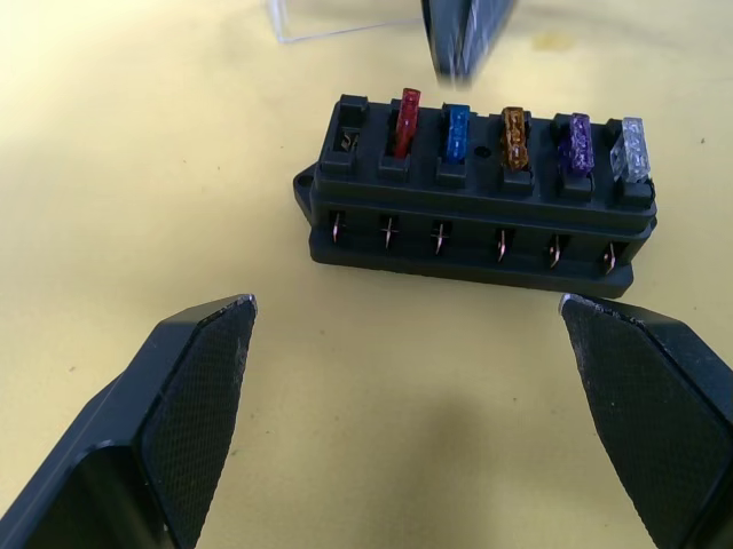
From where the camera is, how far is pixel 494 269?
133 mm

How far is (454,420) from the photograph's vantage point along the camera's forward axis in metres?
0.118

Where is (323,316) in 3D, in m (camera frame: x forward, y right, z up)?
(0.139, -0.013, -0.014)

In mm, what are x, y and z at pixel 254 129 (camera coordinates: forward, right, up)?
(181, -44, 57)

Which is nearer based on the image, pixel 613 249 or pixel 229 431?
pixel 229 431

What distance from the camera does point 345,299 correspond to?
0.467 ft

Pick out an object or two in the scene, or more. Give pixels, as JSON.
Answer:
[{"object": "clear cover", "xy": [333, 24]}]

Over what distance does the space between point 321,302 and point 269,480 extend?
53 millimetres

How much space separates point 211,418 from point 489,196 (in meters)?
0.088

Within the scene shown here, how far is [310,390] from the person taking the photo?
125 mm

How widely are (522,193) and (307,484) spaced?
9.3 cm

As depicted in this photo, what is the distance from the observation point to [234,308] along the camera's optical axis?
8.8cm

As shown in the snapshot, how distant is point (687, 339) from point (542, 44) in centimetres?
18.2

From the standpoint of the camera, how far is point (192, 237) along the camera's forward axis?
15.5 cm

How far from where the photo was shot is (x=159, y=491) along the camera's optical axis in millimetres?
58

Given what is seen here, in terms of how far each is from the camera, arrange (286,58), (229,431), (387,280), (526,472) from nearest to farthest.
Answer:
(229,431), (526,472), (387,280), (286,58)

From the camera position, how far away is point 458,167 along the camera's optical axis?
0.121 metres
